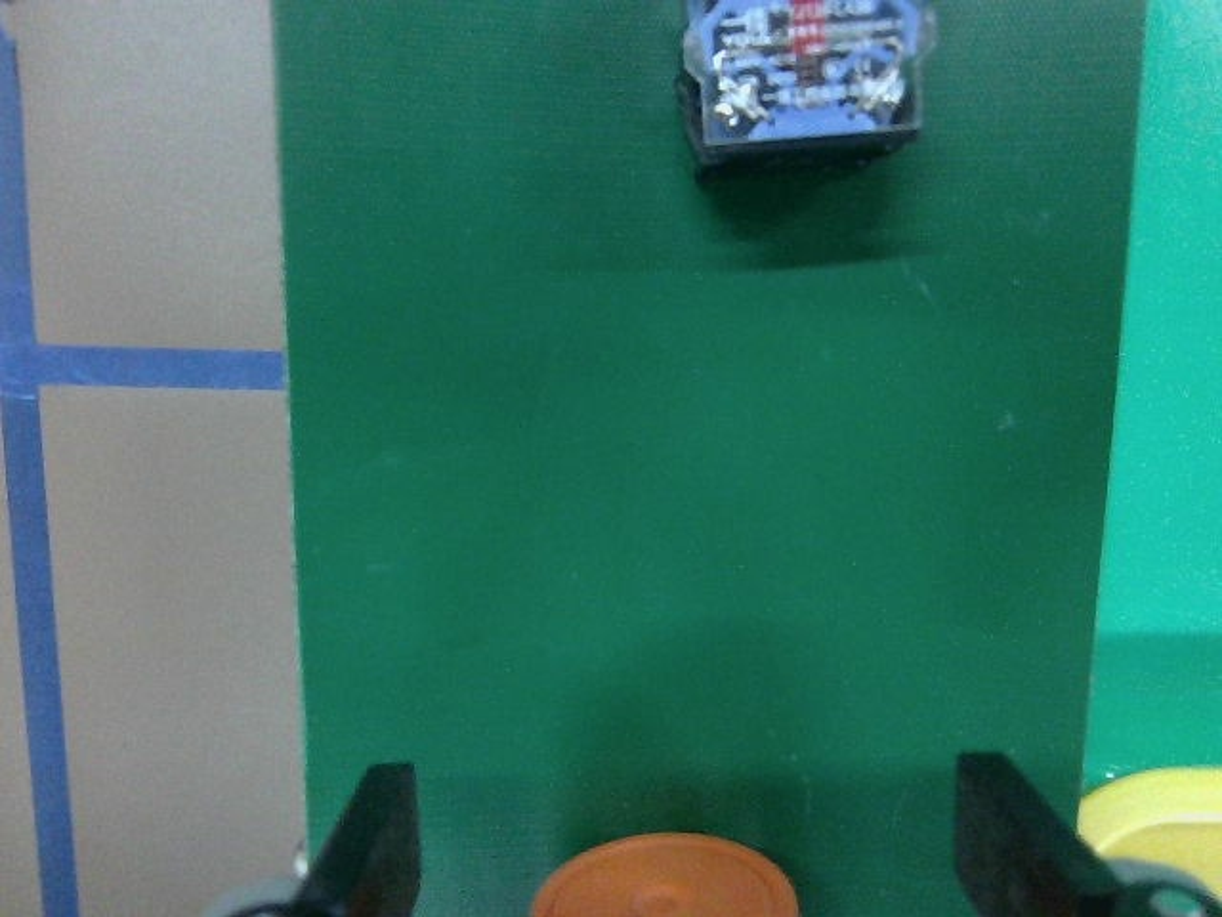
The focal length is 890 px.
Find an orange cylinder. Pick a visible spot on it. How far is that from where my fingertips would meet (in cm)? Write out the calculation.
Where the fingertips would meet: at (680, 778), depth ≈ 16.0 cm
Orange cylinder: at (657, 883), depth ≈ 16.6 cm
Forward = object depth − fingertip depth = 16.6 − 16.0 = 0.6 cm
Right of the fingertips ≈ -0.4 cm
Down from the fingertips ≈ 2.2 cm
Distance = √(forward² + right² + down²) = √(0.6² + (-0.4)² + 2.2²) = 2.3 cm
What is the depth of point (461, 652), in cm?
16.4
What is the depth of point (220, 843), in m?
0.24
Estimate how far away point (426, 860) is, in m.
0.17
